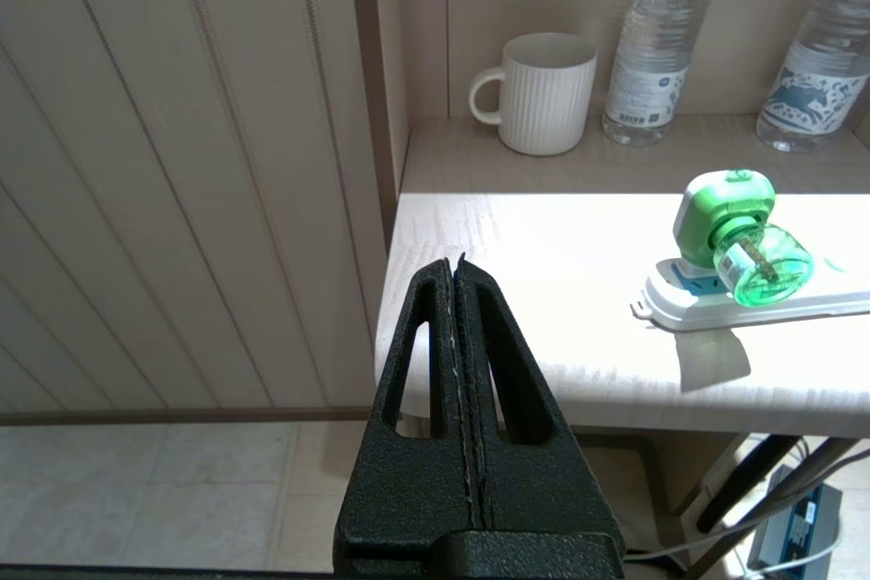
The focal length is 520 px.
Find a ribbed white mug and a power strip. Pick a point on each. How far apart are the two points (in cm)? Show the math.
Ribbed white mug: at (545, 122), depth ≈ 51.2 cm
Power strip: at (796, 532), depth ≈ 88.5 cm
Gap in the image plane ≈ 78.4 cm
Depth gap = 88.5 - 51.2 = 37.3 cm
Straight-line distance = √(gap in the image plane² + depth gap²) = √(78.4² + 37.3²) = 86.8 cm
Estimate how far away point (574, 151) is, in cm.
54.5
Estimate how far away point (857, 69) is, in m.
0.452
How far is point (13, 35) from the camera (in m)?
0.603
